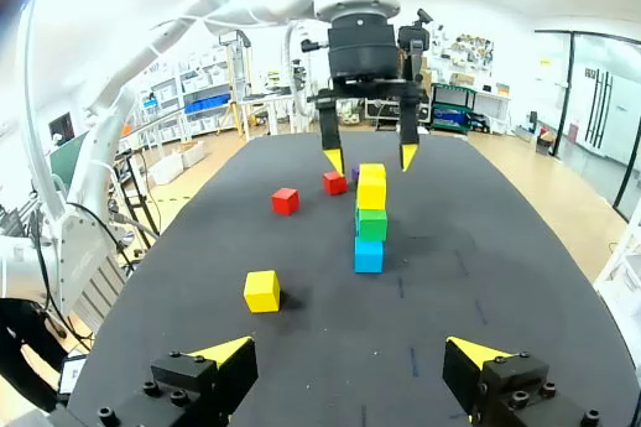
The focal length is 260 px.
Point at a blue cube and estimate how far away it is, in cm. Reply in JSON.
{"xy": [369, 253], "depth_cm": 28.1}
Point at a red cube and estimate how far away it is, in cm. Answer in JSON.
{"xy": [286, 197], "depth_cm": 37.4}
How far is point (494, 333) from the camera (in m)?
0.230
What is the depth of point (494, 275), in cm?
29.2
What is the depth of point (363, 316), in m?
0.252
